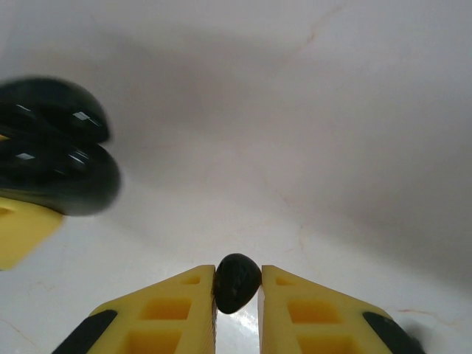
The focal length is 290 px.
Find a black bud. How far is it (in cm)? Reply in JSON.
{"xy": [237, 279], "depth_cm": 8.0}
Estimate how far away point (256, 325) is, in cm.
16.8
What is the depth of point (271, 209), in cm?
17.1
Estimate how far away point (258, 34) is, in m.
0.186
